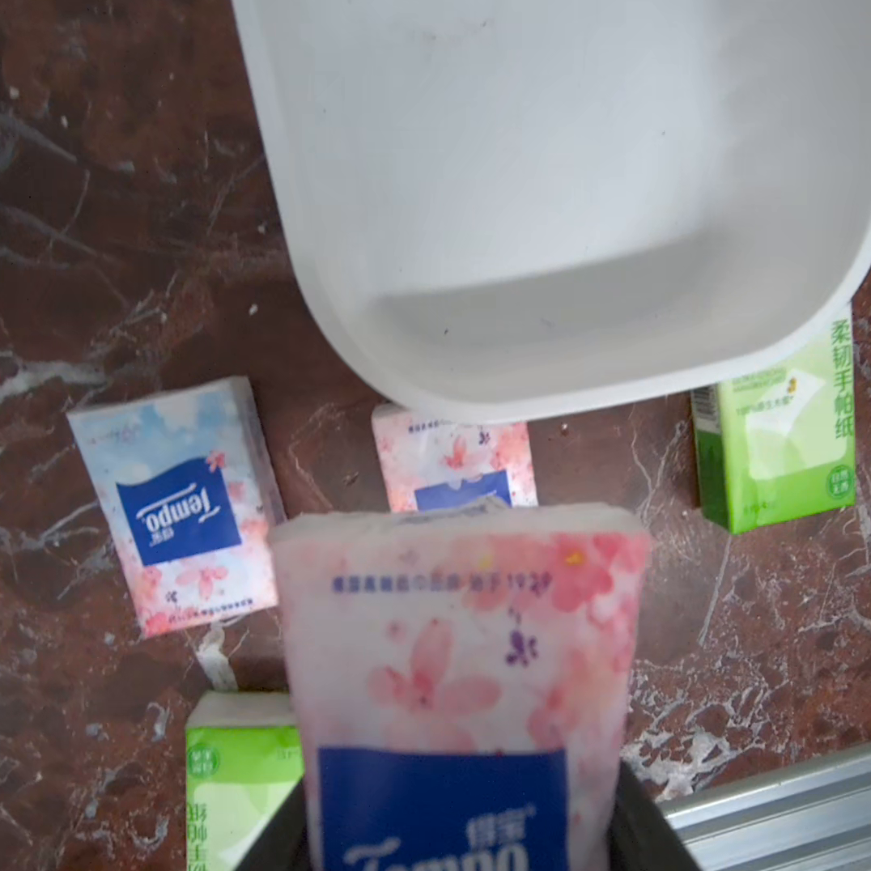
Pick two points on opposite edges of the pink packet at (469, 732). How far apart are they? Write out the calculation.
Actual size ≈ 4.2 cm
Edge pixels: (300, 732), (622, 733)
Size in the image = √((622 − 300)² + (733 − 732)²) = 322 px
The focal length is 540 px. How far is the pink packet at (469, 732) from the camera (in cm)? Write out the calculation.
Distance from the camera = focal length × actual size ÷ size in the image = 540 × 4.2 ÷ 322 = 7.0 cm
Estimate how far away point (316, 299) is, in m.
0.136
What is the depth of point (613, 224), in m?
0.201
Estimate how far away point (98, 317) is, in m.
0.188
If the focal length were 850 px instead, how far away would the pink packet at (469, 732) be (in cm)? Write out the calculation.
Distance from the camera = focal length × actual size ÷ size in the image = 850 × 4.2 ÷ 322 = 11.1 cm
